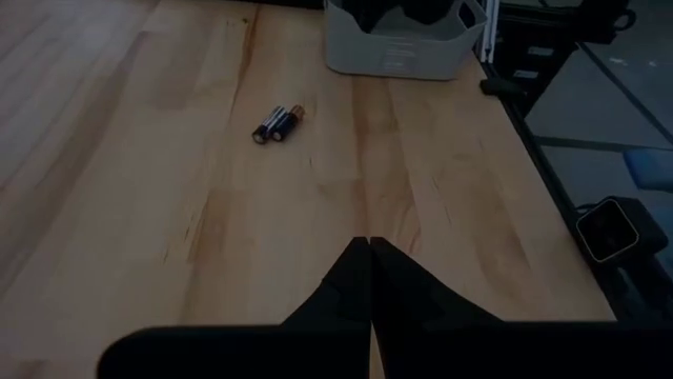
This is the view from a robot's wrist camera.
Distance from camera to the surface at (395, 231): does it exceed 10 centimeters? Return a boolean. True
What's the camera depth reading for the surface at (244, 288)? Answer in cm. 25.1 centimeters
Of the surface at (488, 294) and the surface at (468, 210), which is a longer way from the camera? The surface at (468, 210)
does the surface at (279, 186) exceed 50 centimeters in distance from the camera
Return a boolean. False
Estimate the distance that separates the surface at (248, 207) and the surface at (279, 186). Answer in cm. 3.5 centimeters
Find out if the surface at (248, 207) is farther than 40 centimeters from the camera
Return a boolean. False
Find the real distance, not the image one, between the surface at (395, 231) and the surface at (468, 210). Answer in cm. 8.0 centimeters
